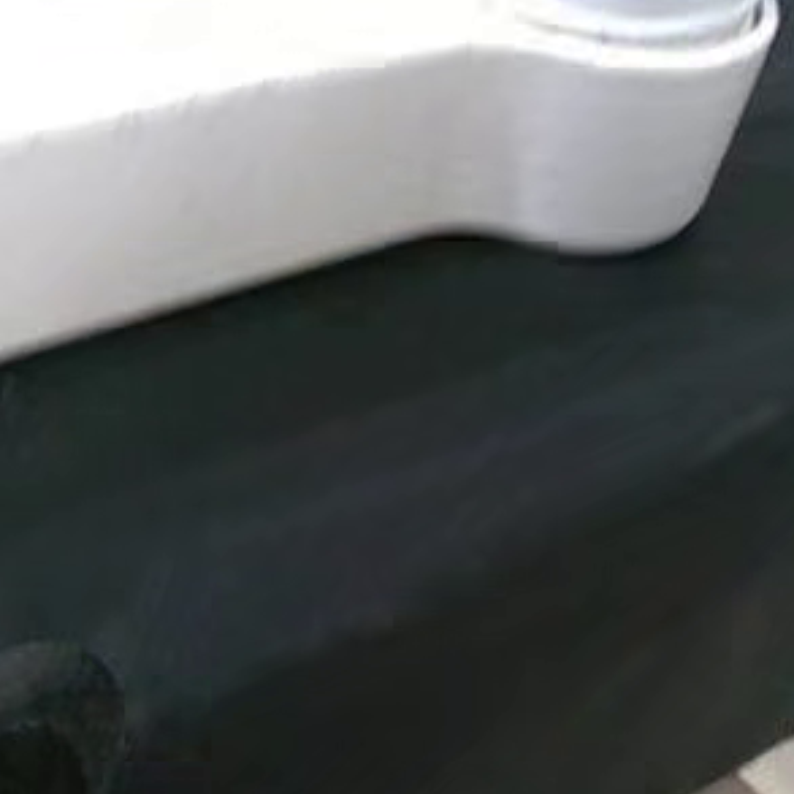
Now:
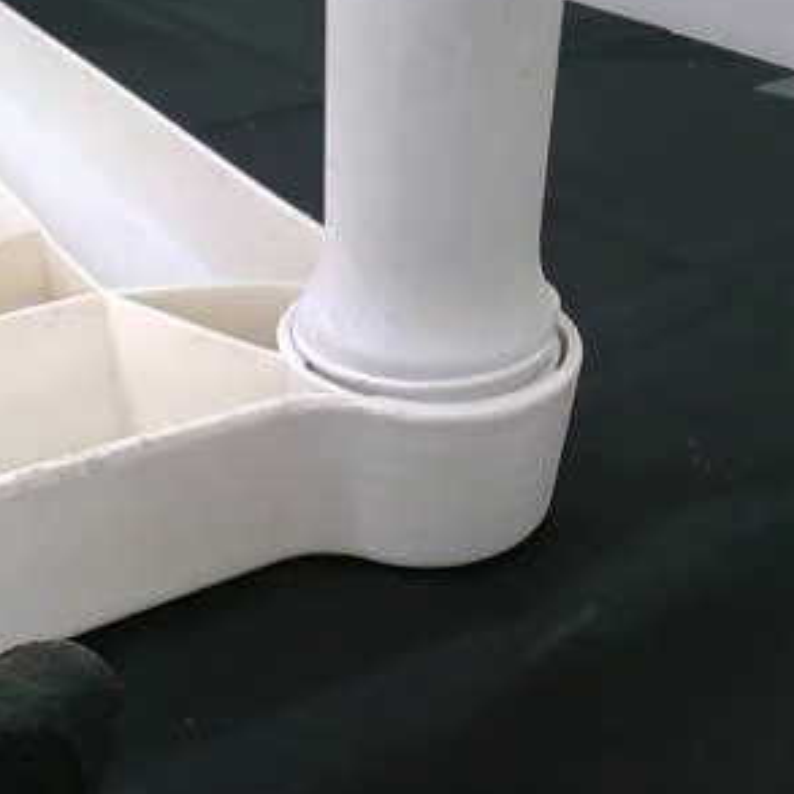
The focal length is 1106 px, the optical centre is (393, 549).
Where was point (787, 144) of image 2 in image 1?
out of view
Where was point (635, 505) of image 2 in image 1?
out of view
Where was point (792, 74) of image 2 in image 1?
out of view
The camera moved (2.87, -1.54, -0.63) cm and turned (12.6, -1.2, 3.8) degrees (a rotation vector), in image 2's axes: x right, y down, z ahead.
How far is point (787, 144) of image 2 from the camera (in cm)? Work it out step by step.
In image 1: out of view, so can't triangulate
Depth by eye ≈ 41.4 cm
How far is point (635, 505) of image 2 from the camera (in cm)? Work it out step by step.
In image 1: out of view, so can't triangulate
Depth by eye ≈ 22.2 cm
